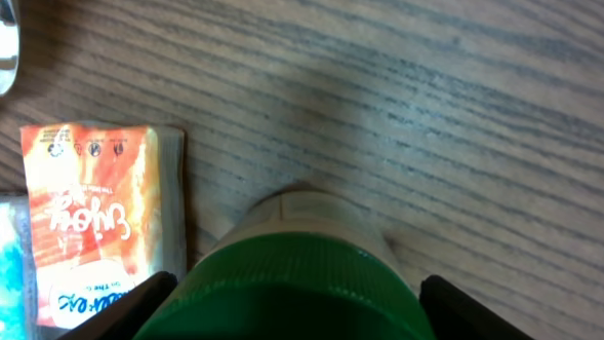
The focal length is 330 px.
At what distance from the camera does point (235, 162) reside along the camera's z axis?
0.452 ft

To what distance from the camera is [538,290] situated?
0.134 meters

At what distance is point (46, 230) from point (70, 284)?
2.1 cm

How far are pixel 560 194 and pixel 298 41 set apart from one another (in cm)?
12.0

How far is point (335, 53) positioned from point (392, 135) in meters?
0.039

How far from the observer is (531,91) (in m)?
0.127

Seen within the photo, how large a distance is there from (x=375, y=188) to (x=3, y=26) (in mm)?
151

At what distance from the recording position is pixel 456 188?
13.2 centimetres

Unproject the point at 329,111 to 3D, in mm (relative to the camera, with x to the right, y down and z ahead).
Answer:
(11, -23, 133)

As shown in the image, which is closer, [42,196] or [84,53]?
[42,196]

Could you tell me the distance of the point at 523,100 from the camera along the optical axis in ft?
0.418

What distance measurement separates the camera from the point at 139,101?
0.453 feet

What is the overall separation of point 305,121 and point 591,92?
111 millimetres

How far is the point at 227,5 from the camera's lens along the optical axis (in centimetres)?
13.2

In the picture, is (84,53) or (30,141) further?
(84,53)

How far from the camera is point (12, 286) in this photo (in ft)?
0.391

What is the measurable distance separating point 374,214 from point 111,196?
0.321 ft

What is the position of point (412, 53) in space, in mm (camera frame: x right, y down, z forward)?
(43, -45, 129)

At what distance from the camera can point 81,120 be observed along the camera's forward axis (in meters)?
0.141

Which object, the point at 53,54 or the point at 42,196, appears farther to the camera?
the point at 53,54

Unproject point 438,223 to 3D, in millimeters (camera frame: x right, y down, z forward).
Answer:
(55, 22, 134)
